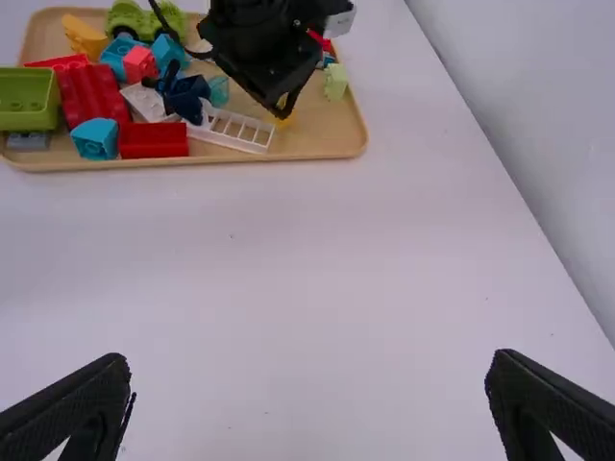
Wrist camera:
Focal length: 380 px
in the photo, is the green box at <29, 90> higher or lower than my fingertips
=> higher
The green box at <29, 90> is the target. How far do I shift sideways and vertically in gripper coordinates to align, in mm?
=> 275 mm left and 41 mm up
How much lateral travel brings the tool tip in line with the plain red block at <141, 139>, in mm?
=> 165 mm left
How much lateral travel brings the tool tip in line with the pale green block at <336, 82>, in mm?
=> 32 mm right
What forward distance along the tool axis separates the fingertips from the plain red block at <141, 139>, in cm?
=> 29.9 cm
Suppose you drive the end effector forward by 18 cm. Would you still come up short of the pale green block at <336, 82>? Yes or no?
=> yes
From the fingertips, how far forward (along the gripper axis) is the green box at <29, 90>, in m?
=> 0.317 m
